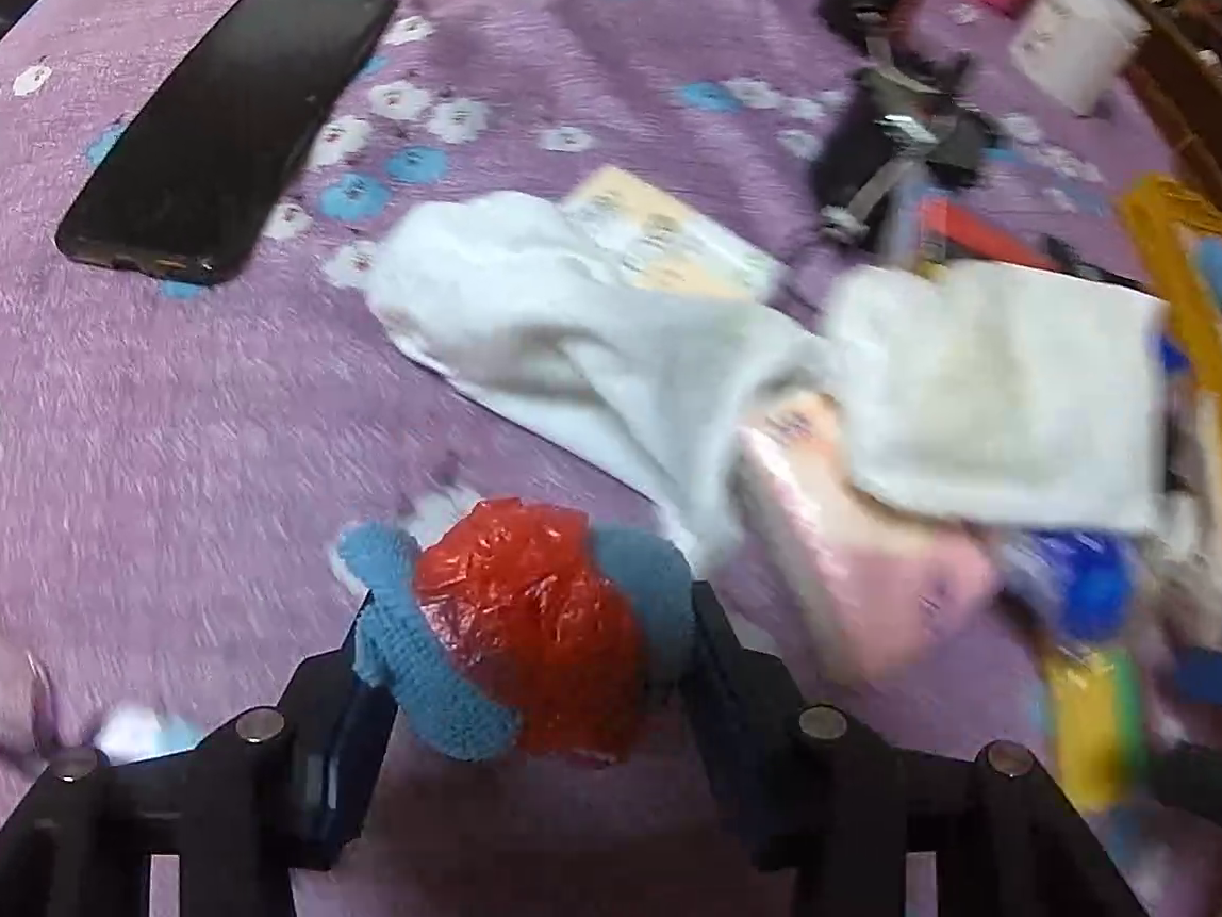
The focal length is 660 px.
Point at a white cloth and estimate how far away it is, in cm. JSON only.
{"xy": [493, 293], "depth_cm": 14.6}
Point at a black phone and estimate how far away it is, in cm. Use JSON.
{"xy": [185, 187], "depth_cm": 18.4}
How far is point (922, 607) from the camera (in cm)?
13.9
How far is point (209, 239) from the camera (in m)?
0.178
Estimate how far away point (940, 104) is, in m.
0.175
